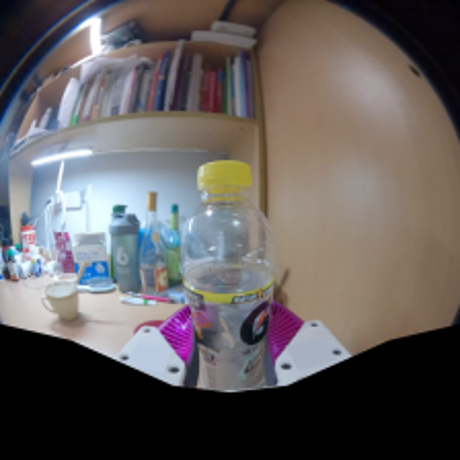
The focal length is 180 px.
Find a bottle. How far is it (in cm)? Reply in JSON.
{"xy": [226, 251], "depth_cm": 8.9}
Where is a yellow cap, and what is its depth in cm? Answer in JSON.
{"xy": [226, 173], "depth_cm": 9.4}
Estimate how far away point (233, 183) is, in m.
0.10
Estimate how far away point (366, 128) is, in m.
0.15
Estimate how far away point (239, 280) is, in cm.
8.9
